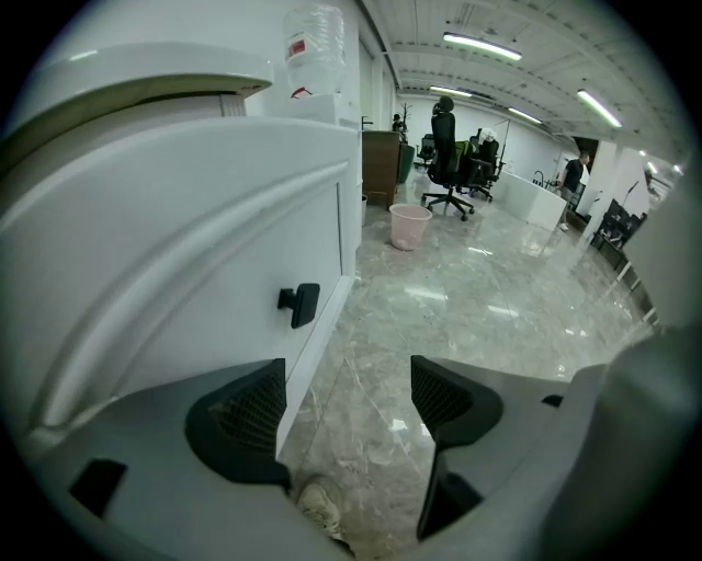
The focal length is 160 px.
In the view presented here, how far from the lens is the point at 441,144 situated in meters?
1.248

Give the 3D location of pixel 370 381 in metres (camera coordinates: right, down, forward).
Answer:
(0.069, 0.369, 0.536)

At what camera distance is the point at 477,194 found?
252.6 centimetres

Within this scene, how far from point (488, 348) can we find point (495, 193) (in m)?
3.553

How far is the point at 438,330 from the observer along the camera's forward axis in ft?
2.195

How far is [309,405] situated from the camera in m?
0.476

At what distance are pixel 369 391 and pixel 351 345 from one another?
190 mm

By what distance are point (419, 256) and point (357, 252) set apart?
42.2 cm

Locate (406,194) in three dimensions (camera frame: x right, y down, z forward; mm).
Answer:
(805, -1240, 2188)

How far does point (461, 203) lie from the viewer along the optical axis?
5.467ft

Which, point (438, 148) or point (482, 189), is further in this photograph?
point (482, 189)

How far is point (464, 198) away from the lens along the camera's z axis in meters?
2.183

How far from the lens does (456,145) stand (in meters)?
1.193

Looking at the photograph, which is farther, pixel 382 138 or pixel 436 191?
pixel 436 191

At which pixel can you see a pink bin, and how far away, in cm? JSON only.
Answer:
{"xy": [409, 224], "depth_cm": 95.4}

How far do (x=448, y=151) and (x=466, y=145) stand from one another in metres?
0.238

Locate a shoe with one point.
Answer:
[323, 510]

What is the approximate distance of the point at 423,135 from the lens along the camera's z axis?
4299 millimetres
